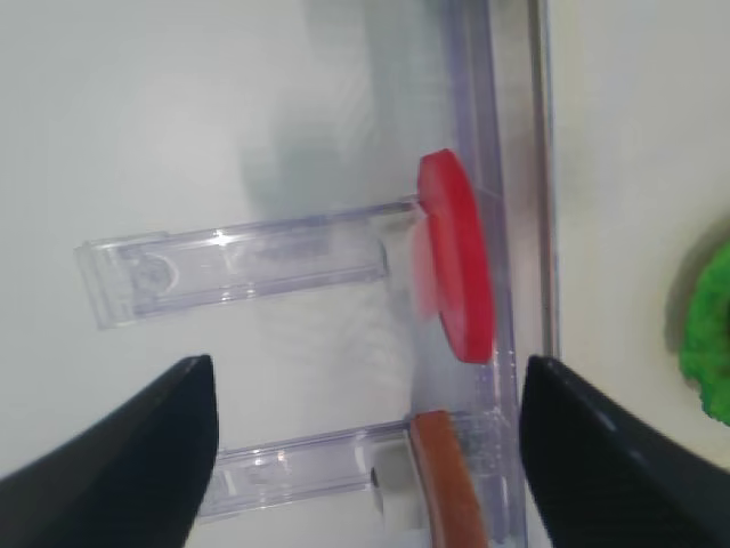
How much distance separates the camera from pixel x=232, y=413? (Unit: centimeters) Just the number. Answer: 27.5
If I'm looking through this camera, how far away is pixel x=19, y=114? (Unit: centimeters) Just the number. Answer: 22.7
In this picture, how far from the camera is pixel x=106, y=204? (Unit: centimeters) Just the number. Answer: 24.1
